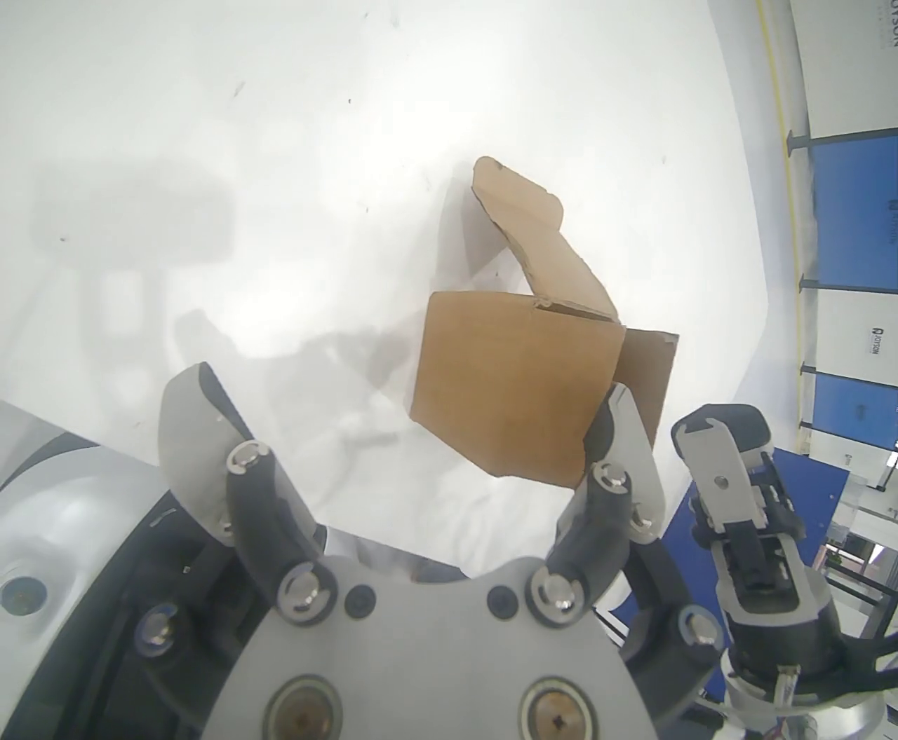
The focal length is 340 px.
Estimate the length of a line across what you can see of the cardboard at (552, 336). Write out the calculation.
Real size ≈ 12.9 cm
Edge pixels: (431, 296), (668, 375)
Size in the image = √((668 − 431)² + (375 − 296)²) = 250 px
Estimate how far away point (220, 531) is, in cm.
7.7
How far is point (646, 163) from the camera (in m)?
0.297
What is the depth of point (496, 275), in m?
0.231
